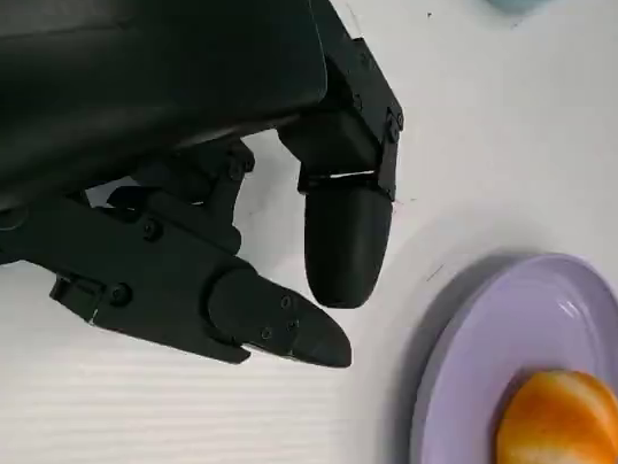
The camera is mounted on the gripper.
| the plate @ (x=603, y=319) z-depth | 0.293 metres |
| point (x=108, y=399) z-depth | 0.170 metres |
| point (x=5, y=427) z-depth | 0.155 metres |
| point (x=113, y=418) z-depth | 0.171 metres |
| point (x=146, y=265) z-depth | 0.086 metres |
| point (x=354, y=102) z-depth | 0.116 metres |
